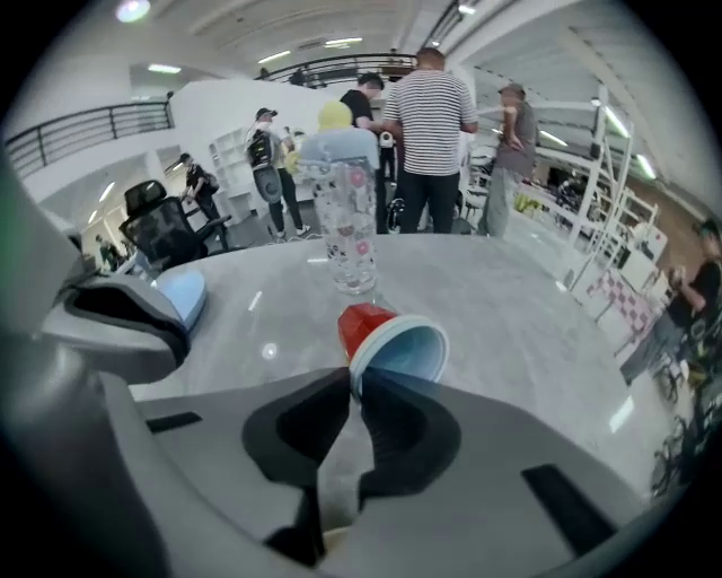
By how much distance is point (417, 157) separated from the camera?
2.875 feet

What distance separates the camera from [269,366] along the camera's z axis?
7.32 inches

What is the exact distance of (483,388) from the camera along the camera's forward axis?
5.74 inches

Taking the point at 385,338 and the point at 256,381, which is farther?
the point at 256,381

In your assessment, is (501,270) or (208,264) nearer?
(501,270)

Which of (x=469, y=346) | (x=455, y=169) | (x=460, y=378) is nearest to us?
(x=460, y=378)

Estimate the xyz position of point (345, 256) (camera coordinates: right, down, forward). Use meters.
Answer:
(-0.017, -0.033, 0.214)

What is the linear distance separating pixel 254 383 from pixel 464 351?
0.853 ft

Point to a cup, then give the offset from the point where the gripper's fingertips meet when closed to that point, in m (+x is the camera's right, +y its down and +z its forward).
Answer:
(345, 215), offset (-0.008, -0.126, 0.070)

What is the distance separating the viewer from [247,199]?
10.417 ft

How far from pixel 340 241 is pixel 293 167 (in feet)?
0.323

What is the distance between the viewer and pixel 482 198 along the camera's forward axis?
7.754 feet

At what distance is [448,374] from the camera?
0.166 metres

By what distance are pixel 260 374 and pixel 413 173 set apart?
1.230 meters

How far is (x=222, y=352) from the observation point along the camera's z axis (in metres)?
0.198

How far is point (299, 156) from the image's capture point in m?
0.146

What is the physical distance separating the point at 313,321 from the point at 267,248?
29.3 cm

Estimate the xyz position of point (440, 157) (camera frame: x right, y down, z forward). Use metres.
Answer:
(0.484, -0.744, 0.820)
